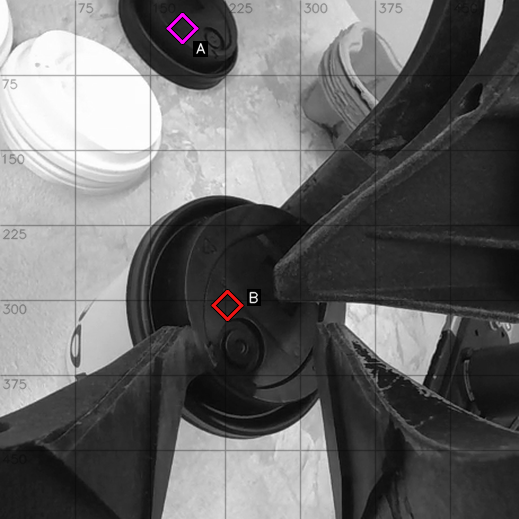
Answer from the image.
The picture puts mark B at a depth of 158 millimeters.
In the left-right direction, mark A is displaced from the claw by 56 millimeters to the left.
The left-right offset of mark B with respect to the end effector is 9 millimeters to the left.
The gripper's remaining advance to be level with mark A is 245 millimeters.
